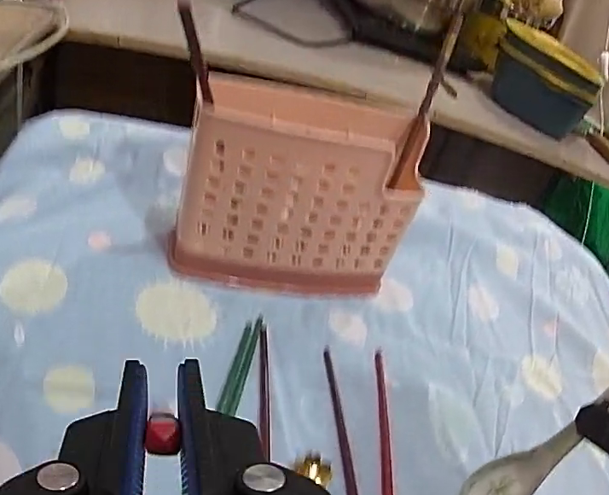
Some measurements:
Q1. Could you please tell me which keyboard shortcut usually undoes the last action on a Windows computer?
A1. Ctrl+Z

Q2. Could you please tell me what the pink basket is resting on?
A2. The pink basket is resting on a light blue cloth with a spotted pattern.

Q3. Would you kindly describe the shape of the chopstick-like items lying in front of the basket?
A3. They are long, thin and straight sticks.

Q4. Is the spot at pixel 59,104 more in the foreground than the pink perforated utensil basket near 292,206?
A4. No.

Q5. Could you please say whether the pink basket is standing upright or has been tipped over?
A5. The pink basket is standing upright.

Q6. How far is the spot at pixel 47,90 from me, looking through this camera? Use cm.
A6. 79.3

